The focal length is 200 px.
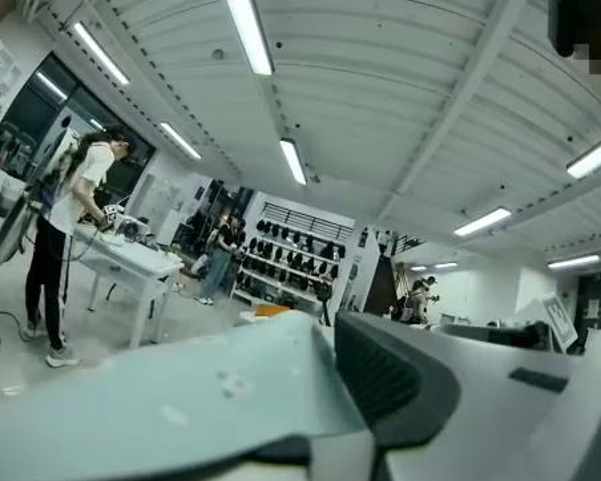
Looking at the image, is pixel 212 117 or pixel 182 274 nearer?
pixel 212 117

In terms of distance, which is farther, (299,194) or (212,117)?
(299,194)

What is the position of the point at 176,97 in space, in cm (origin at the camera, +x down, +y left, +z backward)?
(-230.5, 214.3, -258.7)

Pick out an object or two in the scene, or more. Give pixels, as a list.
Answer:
- flat sheet [162, 411]

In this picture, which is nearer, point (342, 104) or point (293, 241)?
point (342, 104)

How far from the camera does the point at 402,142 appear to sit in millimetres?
2040

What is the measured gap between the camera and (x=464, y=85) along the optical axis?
3.019 ft

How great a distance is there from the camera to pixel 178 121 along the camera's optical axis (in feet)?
9.875

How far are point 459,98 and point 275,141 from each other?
267.3 cm

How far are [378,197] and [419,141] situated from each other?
1774 mm

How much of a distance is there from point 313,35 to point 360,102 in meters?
0.834

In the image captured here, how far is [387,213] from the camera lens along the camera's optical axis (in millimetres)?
3786

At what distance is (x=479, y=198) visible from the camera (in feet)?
7.531

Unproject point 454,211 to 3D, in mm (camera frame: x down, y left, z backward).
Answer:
(-458, -2728, -2949)

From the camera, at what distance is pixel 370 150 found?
8.010 ft

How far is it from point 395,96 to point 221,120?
9.133 feet

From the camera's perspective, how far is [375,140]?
7.177ft

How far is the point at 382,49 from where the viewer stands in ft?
3.585
